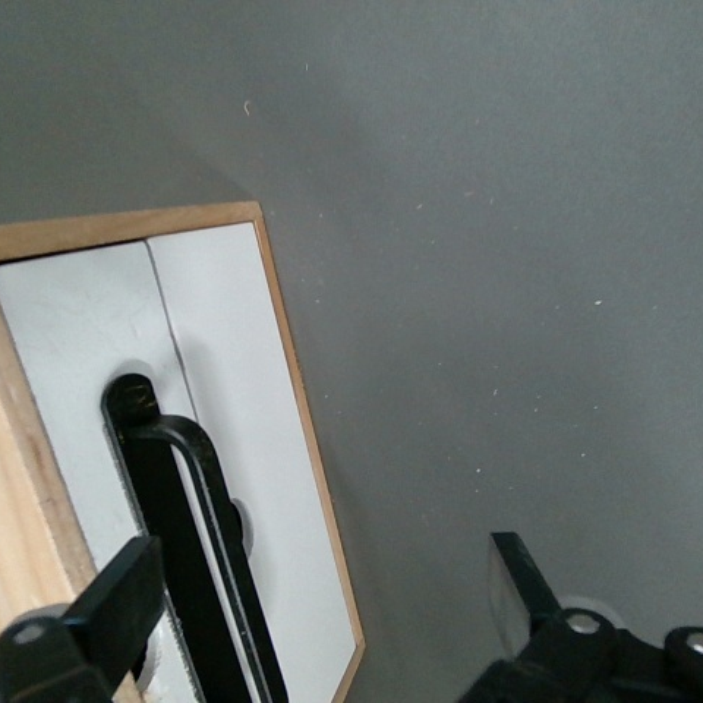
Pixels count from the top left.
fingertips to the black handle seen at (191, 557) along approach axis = 8.7 centimeters
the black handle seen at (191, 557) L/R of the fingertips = Left
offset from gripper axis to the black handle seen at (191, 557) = Left by 6.7 centimeters and down by 3.5 centimeters
